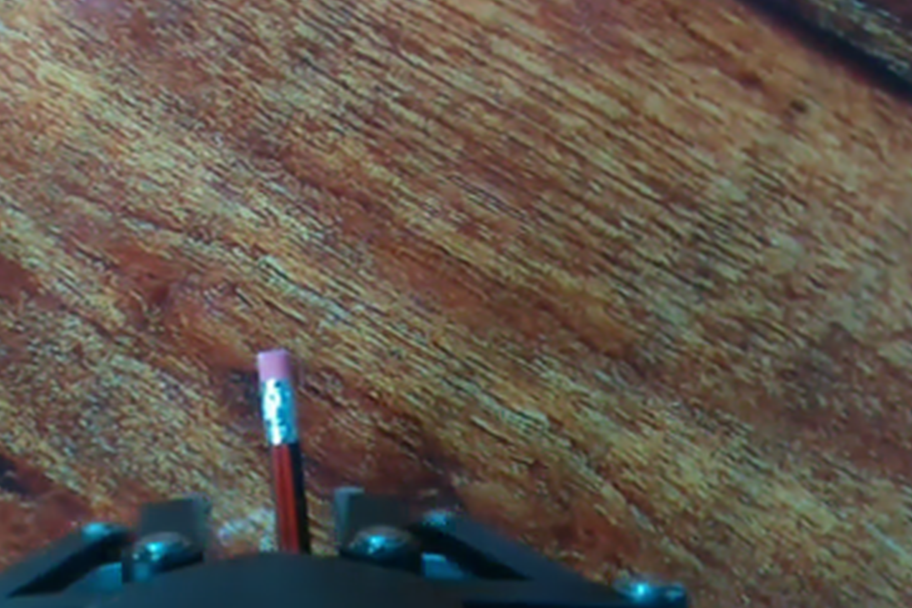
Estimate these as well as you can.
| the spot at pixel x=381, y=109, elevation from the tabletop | 0.000 metres. |
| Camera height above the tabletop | 0.309 metres. |
